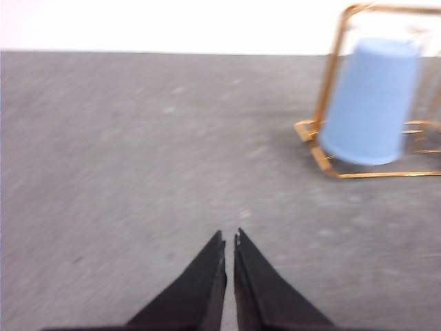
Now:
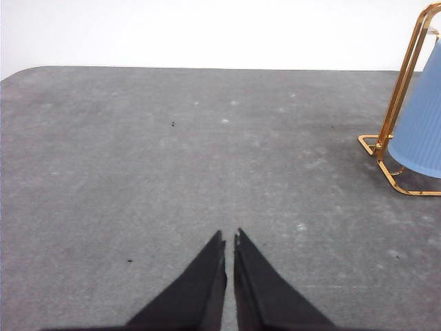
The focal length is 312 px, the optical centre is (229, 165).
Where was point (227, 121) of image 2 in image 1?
[172, 110]
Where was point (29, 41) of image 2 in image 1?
out of view
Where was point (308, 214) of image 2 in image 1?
[251, 201]
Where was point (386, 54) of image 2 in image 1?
[322, 40]
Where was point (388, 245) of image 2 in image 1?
[321, 225]
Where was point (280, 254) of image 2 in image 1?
hidden
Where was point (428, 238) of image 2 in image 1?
[355, 217]
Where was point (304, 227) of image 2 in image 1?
[248, 214]
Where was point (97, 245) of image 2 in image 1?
[42, 247]
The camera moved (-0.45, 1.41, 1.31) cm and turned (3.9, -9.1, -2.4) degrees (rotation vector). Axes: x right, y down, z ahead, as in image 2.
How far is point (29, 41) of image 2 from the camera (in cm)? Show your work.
Match in image 1: out of view, so can't triangulate
Estimated depth ~ 65.0 cm
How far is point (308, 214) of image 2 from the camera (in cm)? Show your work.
Match in image 1: (251, 201)
Lens distortion: small
Without the rotation = (251, 201) rotated by (-3.9, 9.1, 2.4) degrees = (300, 226)
Parallax in y = 226 - 214 = 12 px
Pixels from centre = 226 - 165 = 61 px
Depth = (focal length * move down - pixels from centre * move ahead) / parallax = (312 * 1.41 - 61 * 1.31) / 12 = (439.92 - 79.91) / 12 = 360.01 / 12 = 30.0 cm
